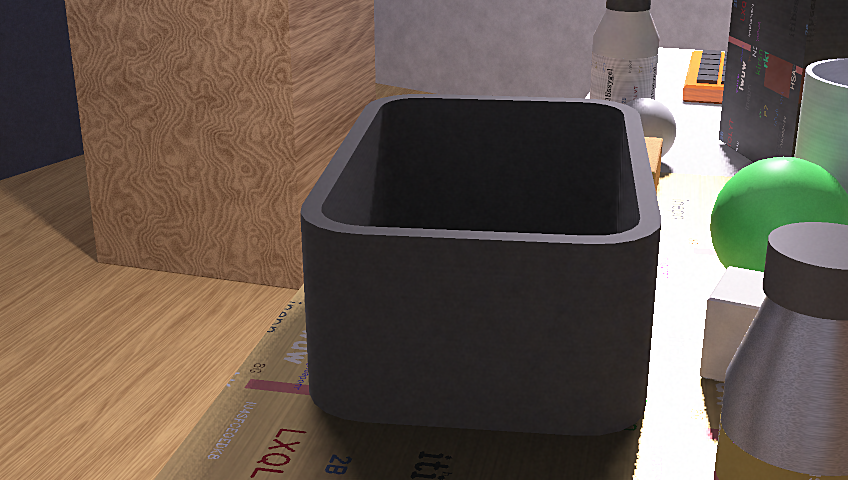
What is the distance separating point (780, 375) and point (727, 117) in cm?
52.1

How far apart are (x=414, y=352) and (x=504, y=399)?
3.9 cm

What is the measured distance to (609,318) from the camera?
40.4 centimetres

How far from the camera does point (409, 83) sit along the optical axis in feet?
15.197

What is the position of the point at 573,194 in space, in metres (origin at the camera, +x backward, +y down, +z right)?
(-0.588, -0.024, 0.080)

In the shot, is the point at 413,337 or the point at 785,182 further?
the point at 785,182

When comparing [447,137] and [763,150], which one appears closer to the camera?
[447,137]

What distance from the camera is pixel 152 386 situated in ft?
7.674

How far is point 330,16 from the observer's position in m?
2.751

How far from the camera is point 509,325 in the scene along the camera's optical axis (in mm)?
408

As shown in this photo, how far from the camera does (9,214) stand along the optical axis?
3.289m

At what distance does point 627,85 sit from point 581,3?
134.74 inches

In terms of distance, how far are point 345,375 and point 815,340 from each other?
20.8 cm

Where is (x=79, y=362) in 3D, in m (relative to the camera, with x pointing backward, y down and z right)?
(-2.438, 0.271, -0.763)

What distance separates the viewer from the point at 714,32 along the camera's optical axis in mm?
3796

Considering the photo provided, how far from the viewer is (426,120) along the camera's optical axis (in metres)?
0.583

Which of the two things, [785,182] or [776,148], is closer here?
[785,182]

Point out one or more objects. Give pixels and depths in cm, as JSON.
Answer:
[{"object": "bottle", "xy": [625, 53], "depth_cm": 74.0}]
